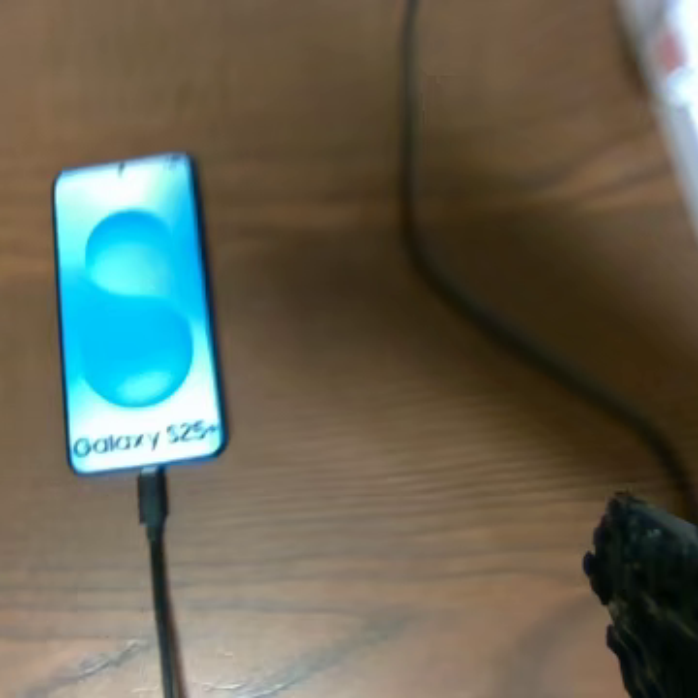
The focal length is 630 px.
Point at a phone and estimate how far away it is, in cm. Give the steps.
Pixel: (140, 367)
Opposite edges: (118, 162), (149, 465)
Span in the image = sqrt((149 - 118)^2 + (465 - 162)^2) = 305 px
Physical span: about 15.4 cm
Distance = focal length * physical span / span in the image = 630 * 15.4 / 305 = 31.8 cm
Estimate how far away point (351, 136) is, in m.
0.329
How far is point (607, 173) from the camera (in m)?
0.318
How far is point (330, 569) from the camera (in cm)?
27.8
